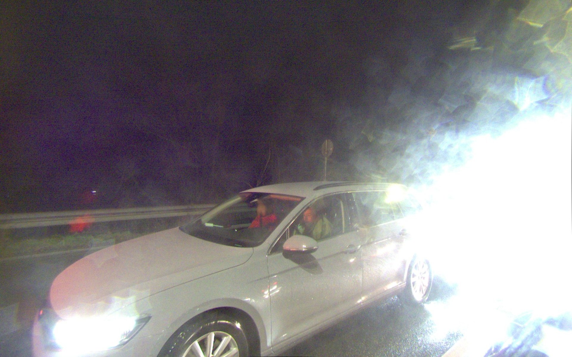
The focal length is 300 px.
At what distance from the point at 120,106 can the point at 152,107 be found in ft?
4.80

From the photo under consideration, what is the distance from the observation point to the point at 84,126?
13675 mm

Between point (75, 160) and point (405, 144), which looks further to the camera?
point (75, 160)

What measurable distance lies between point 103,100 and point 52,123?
1137cm

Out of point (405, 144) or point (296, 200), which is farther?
point (405, 144)

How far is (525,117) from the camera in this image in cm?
3532

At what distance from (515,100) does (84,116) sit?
51415 millimetres

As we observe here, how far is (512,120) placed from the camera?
3375 cm

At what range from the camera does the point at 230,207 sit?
3.43 m

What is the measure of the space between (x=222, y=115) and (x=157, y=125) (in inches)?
161

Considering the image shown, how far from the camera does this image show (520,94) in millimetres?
42185

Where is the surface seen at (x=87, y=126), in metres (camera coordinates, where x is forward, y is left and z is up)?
(13.56, 8.94, 2.14)

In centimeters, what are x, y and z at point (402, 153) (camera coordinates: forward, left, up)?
(2537, -1030, 178)

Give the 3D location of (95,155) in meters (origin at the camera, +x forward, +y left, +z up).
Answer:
(14.76, 9.32, 0.94)

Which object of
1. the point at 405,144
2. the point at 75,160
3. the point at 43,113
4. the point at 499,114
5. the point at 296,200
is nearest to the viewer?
the point at 296,200

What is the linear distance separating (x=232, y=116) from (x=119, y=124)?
6.38 metres

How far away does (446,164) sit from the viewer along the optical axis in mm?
31544

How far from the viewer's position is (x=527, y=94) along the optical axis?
40467 mm

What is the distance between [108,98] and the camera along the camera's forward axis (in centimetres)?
1362

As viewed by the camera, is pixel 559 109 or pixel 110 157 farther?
pixel 559 109

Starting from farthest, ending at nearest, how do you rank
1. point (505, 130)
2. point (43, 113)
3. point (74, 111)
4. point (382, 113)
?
point (505, 130)
point (382, 113)
point (43, 113)
point (74, 111)

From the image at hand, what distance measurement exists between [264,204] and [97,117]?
45.5 feet

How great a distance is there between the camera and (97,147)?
12.1m
